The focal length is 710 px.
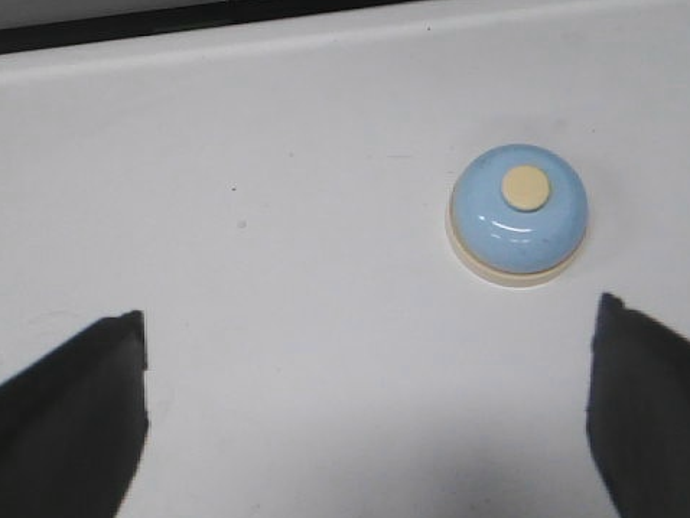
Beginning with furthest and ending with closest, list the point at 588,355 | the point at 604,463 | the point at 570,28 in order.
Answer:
1. the point at 570,28
2. the point at 588,355
3. the point at 604,463

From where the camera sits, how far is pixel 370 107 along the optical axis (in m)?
0.356

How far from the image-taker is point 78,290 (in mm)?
342

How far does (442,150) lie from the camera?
34.5cm

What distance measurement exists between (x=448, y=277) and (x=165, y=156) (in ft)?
0.508

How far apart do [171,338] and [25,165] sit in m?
0.124

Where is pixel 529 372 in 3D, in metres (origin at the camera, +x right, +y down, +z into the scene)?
(0.079, 0.049, 0.310)

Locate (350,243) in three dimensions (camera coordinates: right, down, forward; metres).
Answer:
(0.002, -0.008, 0.335)

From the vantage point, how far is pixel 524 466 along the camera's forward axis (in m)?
0.298

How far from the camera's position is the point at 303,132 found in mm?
356

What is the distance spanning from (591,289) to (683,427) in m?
0.244

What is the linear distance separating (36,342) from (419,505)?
18.6cm

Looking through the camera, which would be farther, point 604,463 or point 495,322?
point 495,322

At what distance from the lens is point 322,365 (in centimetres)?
31.9

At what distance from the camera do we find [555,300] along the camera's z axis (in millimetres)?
319

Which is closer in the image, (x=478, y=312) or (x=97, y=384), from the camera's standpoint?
(x=97, y=384)

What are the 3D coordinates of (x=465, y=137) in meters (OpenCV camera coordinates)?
(0.060, -0.060, 0.346)

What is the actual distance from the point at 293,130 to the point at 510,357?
152 millimetres

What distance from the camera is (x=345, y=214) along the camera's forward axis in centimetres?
34.0

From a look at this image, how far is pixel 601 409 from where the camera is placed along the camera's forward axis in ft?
0.340

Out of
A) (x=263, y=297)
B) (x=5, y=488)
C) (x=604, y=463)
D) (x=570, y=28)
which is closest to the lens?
(x=5, y=488)

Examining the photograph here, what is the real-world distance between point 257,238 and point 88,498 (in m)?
0.253
